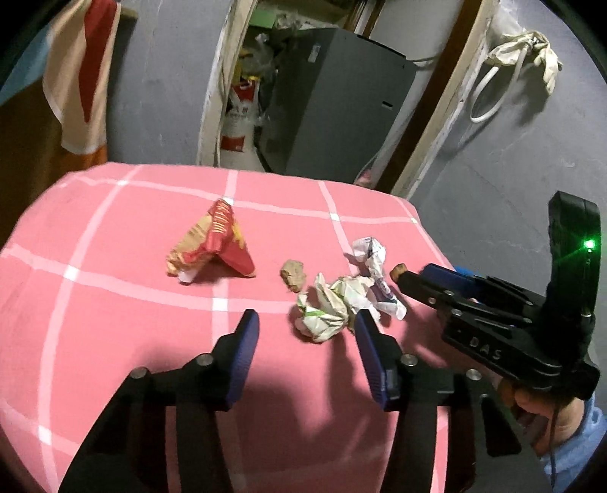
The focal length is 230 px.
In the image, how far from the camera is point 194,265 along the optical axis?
0.403 feet

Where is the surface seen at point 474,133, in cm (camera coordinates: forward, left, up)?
(60.4, -62.9, 45.4)

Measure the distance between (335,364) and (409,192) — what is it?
87.0 cm

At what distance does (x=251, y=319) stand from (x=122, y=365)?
0.075 m

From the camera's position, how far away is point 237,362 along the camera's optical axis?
0.078m

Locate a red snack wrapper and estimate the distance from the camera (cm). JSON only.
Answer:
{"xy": [214, 245], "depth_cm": 11.5}

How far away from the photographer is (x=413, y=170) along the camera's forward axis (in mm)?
776

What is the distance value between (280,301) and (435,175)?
902 mm

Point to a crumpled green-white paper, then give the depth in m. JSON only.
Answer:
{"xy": [326, 309], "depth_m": 0.128}

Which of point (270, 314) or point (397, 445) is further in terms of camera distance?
point (270, 314)

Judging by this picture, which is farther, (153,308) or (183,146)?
(183,146)

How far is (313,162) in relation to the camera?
1032mm

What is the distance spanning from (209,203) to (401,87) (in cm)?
113.8

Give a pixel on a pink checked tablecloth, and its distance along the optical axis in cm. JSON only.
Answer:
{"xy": [114, 341], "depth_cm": 8.5}

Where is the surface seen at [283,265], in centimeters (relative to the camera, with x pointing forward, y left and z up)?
(16.4, 1.6, -0.7)

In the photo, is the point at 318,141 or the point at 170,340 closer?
the point at 170,340

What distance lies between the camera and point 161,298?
11.7cm

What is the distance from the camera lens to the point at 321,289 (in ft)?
0.438

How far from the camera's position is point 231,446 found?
76mm

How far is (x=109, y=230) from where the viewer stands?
0.122 meters
